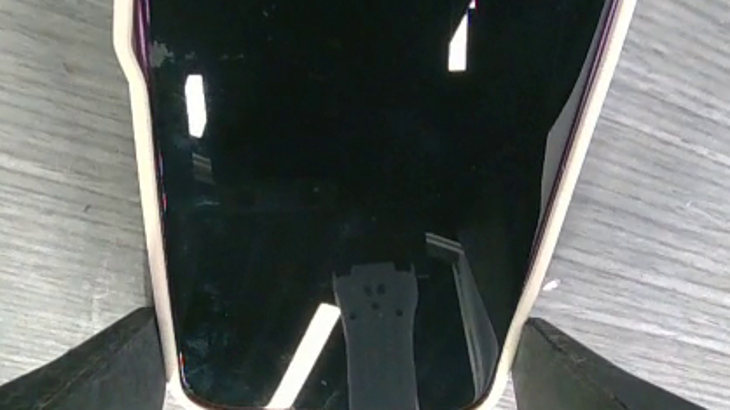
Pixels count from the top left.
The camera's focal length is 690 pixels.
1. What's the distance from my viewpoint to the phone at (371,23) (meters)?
0.11 meters.
